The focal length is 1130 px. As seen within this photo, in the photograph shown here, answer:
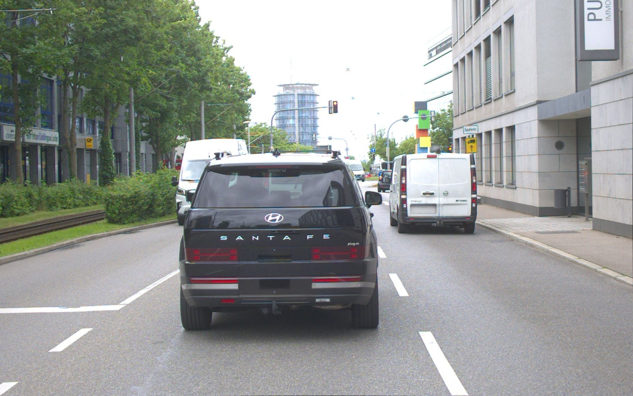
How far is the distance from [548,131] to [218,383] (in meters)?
25.4

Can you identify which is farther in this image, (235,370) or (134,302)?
(134,302)

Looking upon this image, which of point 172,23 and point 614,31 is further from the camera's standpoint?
point 172,23

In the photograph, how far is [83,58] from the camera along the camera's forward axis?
47.8 metres

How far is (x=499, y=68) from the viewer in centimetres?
4191

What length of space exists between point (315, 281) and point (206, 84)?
6537cm

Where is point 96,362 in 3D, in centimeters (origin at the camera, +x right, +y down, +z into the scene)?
(-181, 138, 936)

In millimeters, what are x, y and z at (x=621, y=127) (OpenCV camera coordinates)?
(6494, -1402, 23887)

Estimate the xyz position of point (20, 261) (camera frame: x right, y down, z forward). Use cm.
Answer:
(-555, 126, 2133)

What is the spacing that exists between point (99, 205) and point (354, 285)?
4072 centimetres

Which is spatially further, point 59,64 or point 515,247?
point 59,64

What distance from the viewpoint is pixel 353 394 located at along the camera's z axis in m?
7.84

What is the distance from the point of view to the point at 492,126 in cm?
4414

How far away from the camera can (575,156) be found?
32.4 meters

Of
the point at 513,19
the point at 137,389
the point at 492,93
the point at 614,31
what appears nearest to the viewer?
the point at 137,389

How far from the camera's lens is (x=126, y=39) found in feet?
161

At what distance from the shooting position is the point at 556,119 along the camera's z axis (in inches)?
1217

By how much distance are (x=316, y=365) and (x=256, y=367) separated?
0.48 meters

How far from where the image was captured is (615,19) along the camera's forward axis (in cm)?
2270

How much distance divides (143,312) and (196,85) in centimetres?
6027

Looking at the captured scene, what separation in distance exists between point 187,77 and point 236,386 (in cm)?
5545

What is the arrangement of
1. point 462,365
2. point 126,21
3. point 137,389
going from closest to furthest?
point 137,389 < point 462,365 < point 126,21

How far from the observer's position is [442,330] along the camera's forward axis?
11083 millimetres
